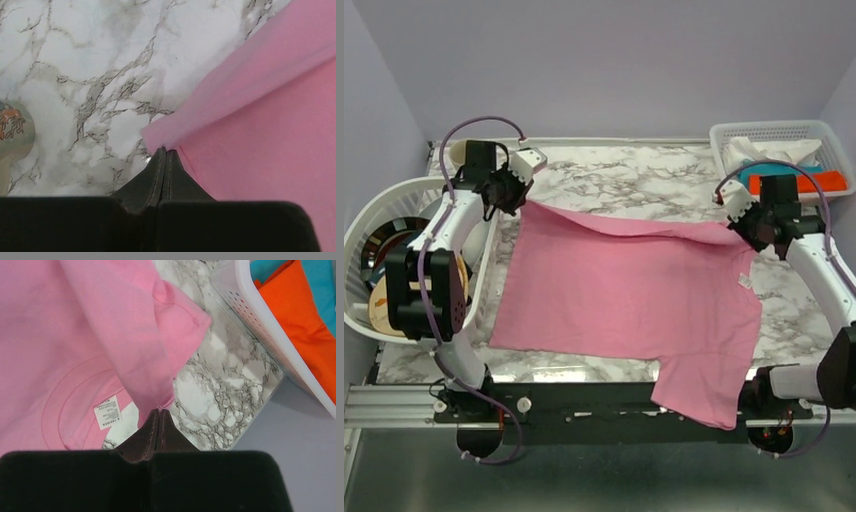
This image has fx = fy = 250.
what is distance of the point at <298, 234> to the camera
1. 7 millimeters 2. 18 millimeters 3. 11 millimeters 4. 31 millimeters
4. 31 millimeters

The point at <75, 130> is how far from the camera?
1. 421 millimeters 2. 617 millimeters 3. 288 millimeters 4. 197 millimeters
3. 288 millimeters

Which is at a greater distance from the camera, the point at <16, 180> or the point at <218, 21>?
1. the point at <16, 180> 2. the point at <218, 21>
1. the point at <16, 180>

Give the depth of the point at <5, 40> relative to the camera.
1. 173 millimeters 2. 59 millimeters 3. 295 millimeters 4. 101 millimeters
3. 295 millimeters

